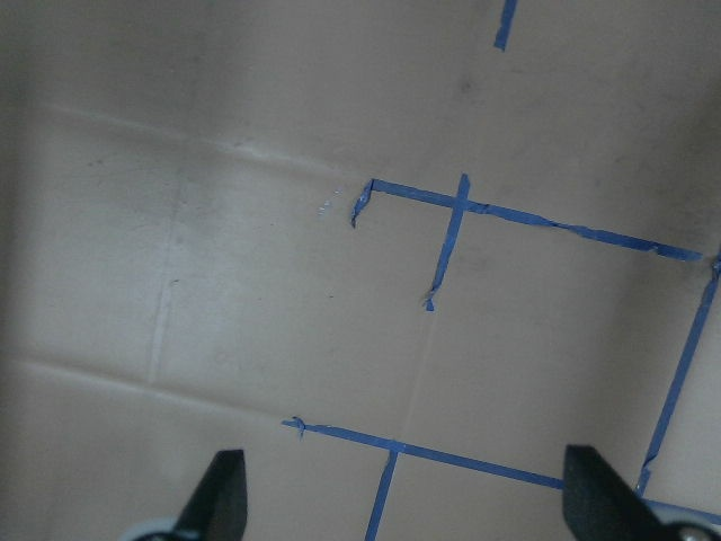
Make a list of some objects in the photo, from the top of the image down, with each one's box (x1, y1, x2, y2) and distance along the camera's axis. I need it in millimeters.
blue tape strip: [425, 174, 470, 311]; 472 mm
blue tape strip: [365, 451, 398, 541]; 523 mm

